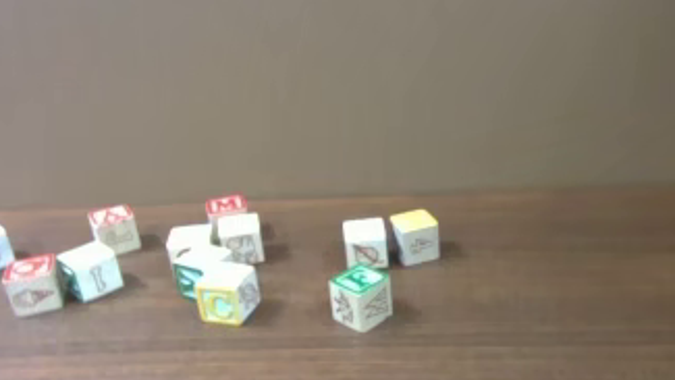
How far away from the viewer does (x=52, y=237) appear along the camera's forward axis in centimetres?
62.3

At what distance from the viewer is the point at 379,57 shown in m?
0.591

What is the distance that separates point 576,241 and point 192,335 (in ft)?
0.968

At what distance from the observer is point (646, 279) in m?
0.458

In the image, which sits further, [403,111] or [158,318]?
[403,111]

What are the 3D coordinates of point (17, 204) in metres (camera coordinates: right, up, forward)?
(-0.297, -0.015, 0.692)

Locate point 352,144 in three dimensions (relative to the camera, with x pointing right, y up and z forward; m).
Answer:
(0.016, 0.042, 0.627)

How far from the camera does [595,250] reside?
0.504 meters

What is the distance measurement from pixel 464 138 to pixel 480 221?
0.282 ft

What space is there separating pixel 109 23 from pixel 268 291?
27.8cm

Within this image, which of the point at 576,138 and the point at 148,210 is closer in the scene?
the point at 576,138

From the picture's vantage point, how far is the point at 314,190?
65.0 centimetres

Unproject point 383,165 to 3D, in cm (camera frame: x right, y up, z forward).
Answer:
(4.5, 2.3, 63.2)

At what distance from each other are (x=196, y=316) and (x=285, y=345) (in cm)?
7.7

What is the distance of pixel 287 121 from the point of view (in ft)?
2.054

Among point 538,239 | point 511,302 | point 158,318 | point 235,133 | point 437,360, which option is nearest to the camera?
point 437,360

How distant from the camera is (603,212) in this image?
558mm

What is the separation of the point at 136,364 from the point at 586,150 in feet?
1.366

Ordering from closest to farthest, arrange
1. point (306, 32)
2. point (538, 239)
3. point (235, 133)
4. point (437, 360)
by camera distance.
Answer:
point (437, 360)
point (538, 239)
point (306, 32)
point (235, 133)

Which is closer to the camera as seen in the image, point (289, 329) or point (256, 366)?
point (256, 366)

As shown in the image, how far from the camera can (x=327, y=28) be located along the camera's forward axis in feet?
1.926

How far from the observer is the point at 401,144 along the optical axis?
621mm

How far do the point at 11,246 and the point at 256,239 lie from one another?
0.226 m
